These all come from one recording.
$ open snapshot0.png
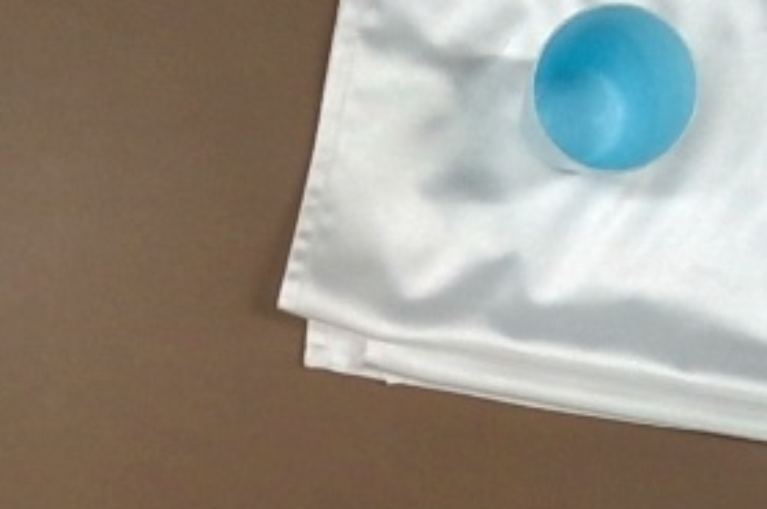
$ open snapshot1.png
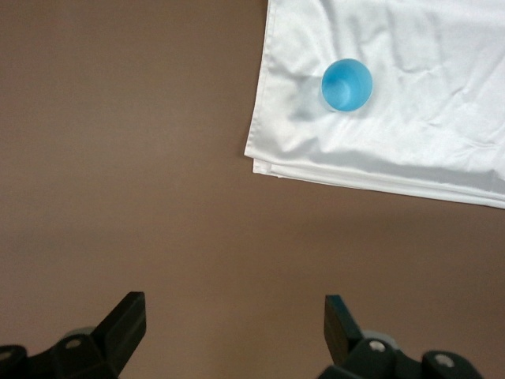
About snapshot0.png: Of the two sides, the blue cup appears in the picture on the right.
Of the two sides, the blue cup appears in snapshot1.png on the right.
